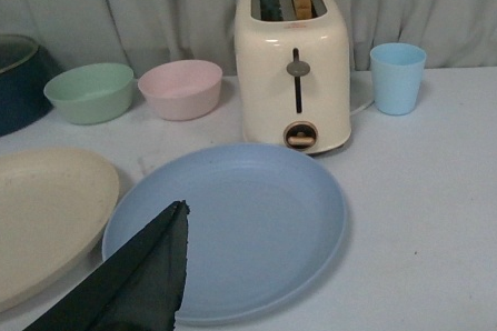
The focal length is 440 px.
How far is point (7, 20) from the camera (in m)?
0.657
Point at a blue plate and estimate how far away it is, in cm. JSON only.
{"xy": [268, 209], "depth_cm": 47.0}
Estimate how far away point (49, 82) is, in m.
0.639
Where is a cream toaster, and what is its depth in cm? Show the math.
Position in the image: (290, 59)
Edge pixels: (237, 69), (348, 67)
Size in pixels = sqrt((348 - 237)^2 + (69 - 67)^2) = 111 px
Real size ≈ 12.6 cm
Depth = focal length * real size / size in pixels = 440 * 12.6 / 111 = 49.9 cm
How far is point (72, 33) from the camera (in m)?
0.670
